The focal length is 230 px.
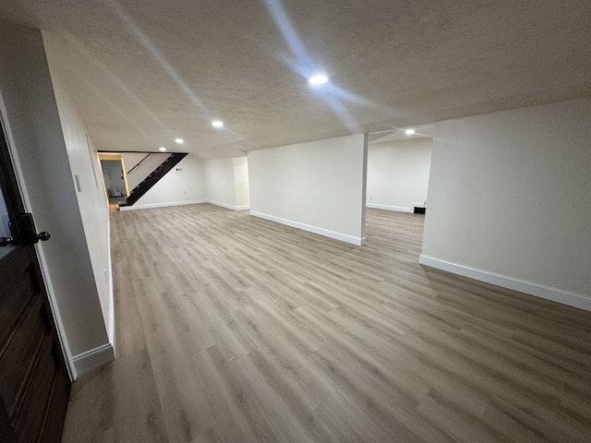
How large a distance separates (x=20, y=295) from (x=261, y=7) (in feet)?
5.84

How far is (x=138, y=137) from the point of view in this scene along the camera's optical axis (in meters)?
5.22

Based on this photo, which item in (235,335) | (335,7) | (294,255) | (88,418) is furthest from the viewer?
(294,255)

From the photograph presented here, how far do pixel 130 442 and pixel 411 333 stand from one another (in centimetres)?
201

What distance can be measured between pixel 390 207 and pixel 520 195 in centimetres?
475

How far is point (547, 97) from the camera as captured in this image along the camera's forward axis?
202 centimetres

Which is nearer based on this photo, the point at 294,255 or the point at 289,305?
the point at 289,305

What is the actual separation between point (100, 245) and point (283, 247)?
2.55 metres

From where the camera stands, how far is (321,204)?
15.6 ft

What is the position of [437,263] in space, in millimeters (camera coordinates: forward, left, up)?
(3178, -1988, -589)

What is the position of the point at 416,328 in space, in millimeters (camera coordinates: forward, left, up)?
(2010, -1077, -946)

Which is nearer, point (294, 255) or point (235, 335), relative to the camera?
point (235, 335)

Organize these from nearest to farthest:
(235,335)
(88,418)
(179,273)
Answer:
(88,418)
(235,335)
(179,273)

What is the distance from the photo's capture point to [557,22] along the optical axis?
1.16 m

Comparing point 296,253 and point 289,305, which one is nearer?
point 289,305

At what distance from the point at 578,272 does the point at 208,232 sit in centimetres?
574

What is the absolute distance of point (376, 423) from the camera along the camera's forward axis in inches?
49.5

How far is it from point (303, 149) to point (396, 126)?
2035mm

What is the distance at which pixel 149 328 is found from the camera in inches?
81.7

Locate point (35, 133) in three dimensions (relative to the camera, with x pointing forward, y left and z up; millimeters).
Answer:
(1266, 1452, 493)

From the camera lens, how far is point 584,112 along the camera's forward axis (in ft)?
6.64

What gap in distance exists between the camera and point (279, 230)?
17.7 feet

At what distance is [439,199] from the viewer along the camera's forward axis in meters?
3.05
